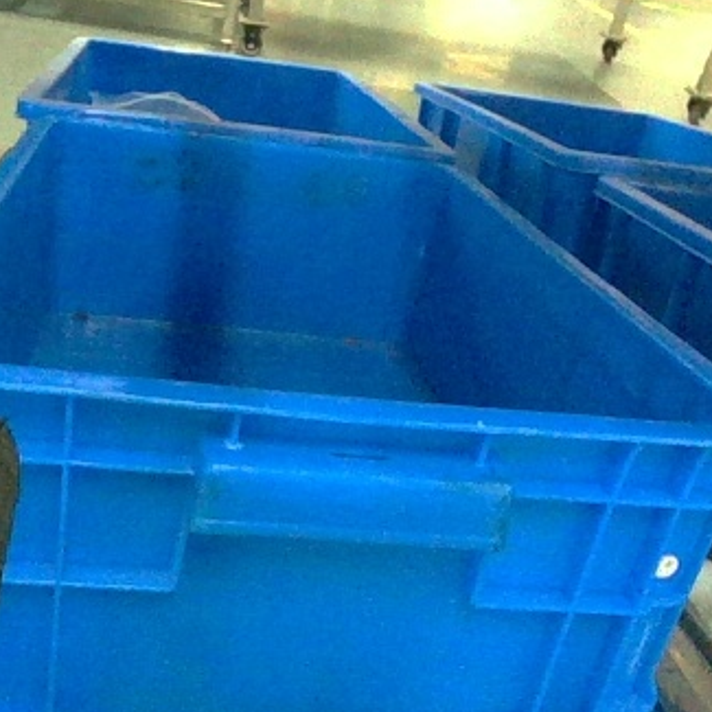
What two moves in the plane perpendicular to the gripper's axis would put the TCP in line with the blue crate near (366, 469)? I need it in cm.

You'd move 2.4 centimeters to the right and 11.4 centimeters down.

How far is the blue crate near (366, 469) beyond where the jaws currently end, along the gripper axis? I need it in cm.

Around 13.8 centimeters to go.

